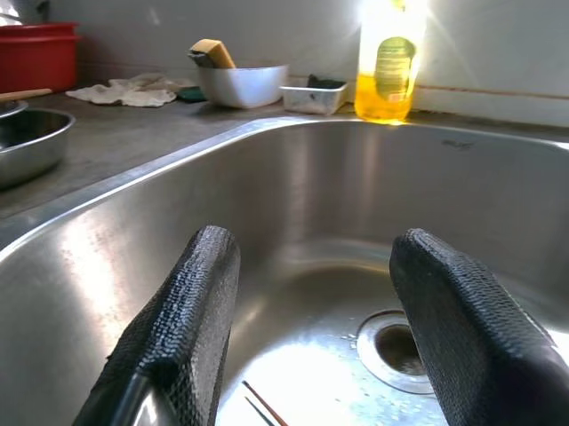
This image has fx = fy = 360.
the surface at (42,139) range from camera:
26.3 cm.
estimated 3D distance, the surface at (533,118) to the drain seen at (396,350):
30.5 cm.
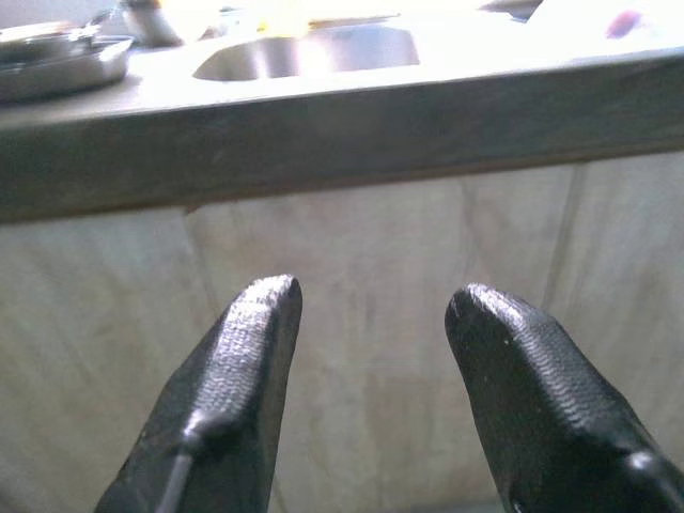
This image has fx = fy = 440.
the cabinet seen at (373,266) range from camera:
46.1 cm.
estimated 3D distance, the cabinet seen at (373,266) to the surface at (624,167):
25.9 cm.
